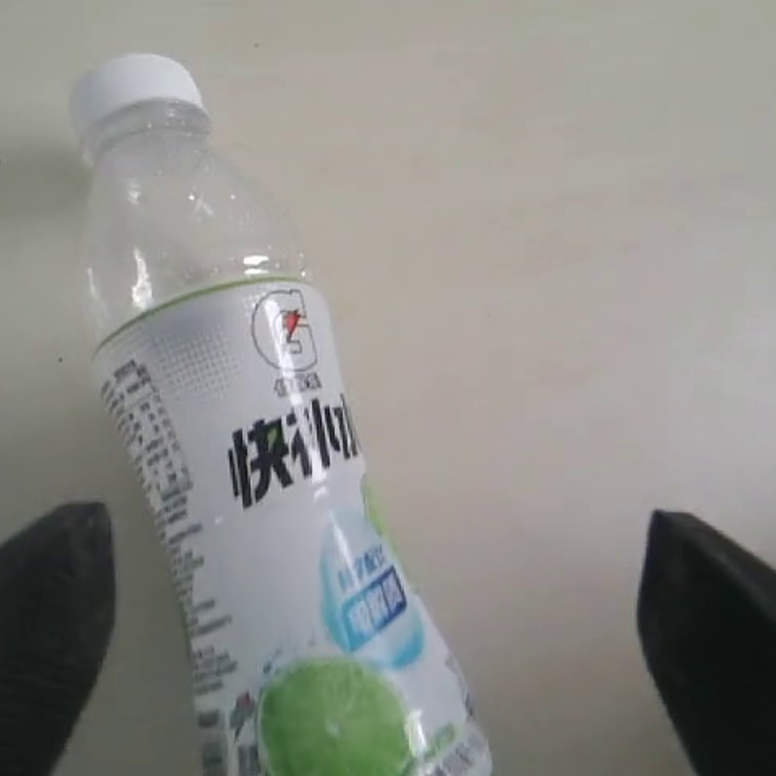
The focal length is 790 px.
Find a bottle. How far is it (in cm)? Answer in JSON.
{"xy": [327, 674], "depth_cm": 18.0}
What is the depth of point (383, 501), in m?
0.270
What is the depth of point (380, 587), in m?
0.195
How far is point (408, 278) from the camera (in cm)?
30.0
